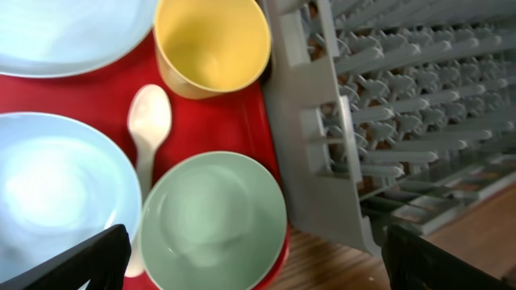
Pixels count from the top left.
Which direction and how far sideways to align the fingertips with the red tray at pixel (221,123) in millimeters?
35mm left

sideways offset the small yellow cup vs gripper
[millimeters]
38mm left

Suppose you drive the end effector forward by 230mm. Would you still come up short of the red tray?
No

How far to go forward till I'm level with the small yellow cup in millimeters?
About 166mm

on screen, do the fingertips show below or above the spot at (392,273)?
Above

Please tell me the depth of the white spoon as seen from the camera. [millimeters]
About 217mm

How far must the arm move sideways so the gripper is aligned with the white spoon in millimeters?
90mm left

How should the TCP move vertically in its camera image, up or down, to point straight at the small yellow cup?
Up

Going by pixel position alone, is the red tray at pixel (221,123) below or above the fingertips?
Above

